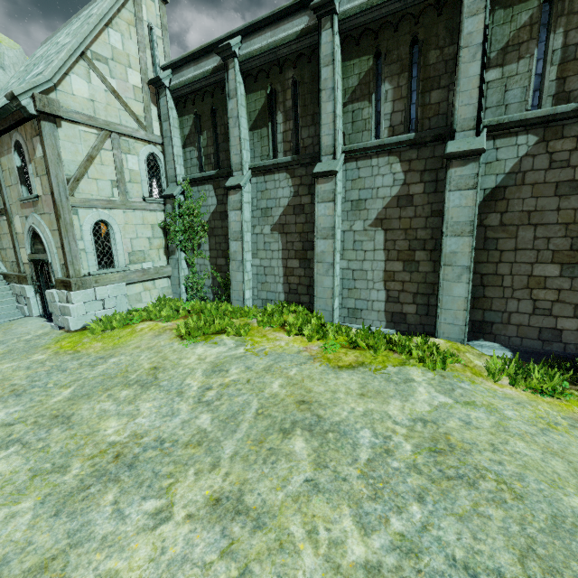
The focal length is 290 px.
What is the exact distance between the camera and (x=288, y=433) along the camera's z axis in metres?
4.34

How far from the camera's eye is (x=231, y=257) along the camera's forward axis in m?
11.4

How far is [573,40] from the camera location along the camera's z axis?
6352 millimetres

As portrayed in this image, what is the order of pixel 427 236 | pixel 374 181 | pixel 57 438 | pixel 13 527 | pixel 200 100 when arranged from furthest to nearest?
pixel 200 100 → pixel 374 181 → pixel 427 236 → pixel 57 438 → pixel 13 527

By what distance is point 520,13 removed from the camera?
6.65 m

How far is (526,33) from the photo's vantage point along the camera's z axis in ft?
21.9

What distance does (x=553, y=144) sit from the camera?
22.1 feet

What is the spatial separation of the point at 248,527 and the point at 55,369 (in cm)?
727

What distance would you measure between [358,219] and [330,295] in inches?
101

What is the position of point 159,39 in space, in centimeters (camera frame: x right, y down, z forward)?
(-555, -1069, 1237)

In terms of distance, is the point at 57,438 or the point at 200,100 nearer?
the point at 57,438

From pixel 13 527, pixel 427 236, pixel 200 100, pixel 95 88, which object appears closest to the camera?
pixel 13 527

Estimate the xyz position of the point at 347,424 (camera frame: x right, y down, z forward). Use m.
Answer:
(0.89, 2.08, 4.42)

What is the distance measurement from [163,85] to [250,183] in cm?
575

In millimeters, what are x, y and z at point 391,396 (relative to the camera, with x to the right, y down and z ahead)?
(1822, 1902, 5137)

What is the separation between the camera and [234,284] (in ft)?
37.6

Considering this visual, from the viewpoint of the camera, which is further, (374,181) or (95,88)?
(95,88)

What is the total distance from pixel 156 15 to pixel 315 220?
1168cm

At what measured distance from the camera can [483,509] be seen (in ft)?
9.96

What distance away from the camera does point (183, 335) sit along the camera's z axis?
8.43m

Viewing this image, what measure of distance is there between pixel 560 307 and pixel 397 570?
24.3ft

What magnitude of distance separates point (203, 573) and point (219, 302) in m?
9.29

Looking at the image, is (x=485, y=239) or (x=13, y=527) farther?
(x=485, y=239)
